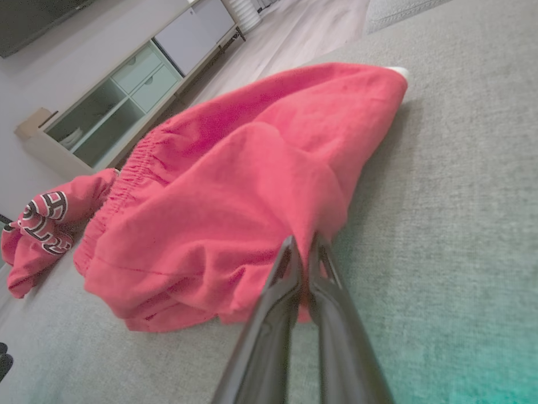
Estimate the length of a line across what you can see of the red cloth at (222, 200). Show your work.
Real size: about 17.2 cm
Opposite edges: (111, 307), (365, 66)
Size in pixels = sqrt((365 - 111)^2 + (307 - 66)^2) = 350 px
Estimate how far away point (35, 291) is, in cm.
34.4
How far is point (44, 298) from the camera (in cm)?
30.7
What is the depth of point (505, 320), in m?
0.08
